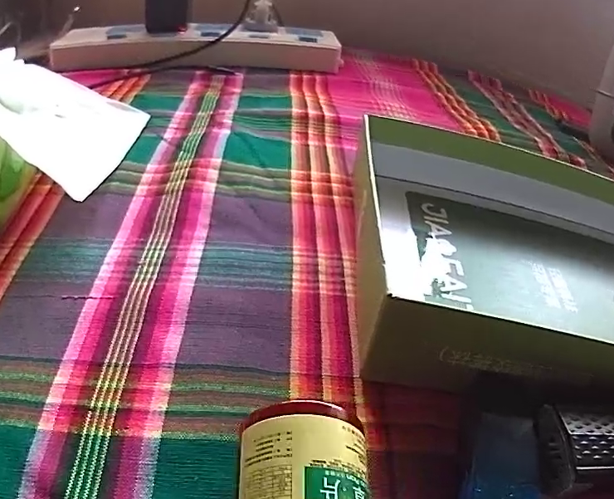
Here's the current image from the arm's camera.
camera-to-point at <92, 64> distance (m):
0.407
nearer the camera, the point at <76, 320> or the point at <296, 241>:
point at <76, 320>
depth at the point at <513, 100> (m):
0.495
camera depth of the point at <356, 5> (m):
0.554
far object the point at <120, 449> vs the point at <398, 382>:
point at <398, 382>
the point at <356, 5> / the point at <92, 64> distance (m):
0.305
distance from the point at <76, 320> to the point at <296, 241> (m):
0.096
